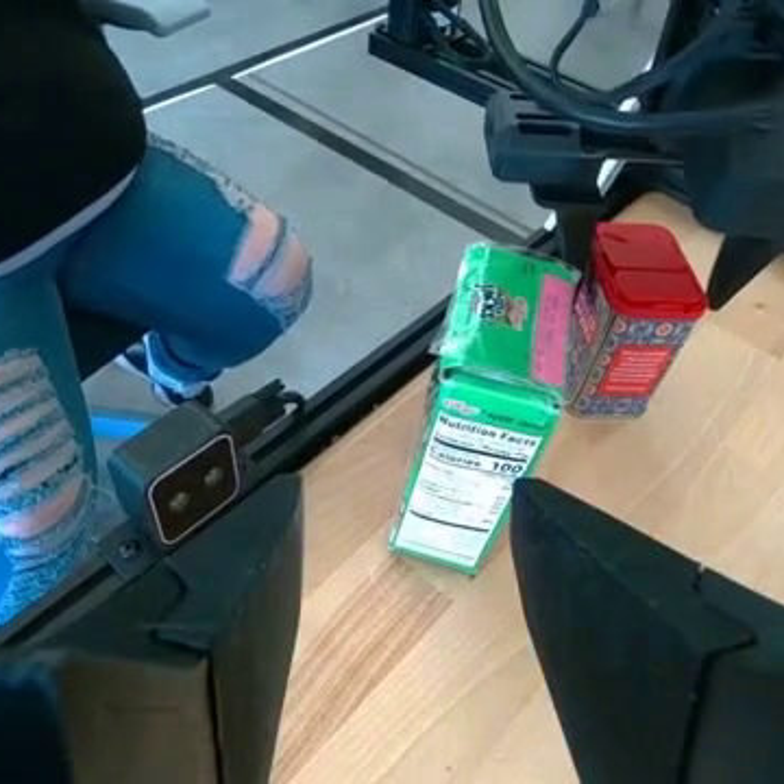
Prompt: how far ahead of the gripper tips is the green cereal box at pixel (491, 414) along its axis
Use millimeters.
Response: approx. 119 mm

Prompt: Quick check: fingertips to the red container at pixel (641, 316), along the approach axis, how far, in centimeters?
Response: approx. 22.0 cm

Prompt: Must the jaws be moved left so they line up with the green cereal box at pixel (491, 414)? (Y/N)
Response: N

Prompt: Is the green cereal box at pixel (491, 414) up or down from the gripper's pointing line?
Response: down

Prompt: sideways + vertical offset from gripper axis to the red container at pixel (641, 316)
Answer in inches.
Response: right: 4.9 in, down: 1.1 in

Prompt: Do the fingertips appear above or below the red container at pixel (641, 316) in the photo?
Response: below

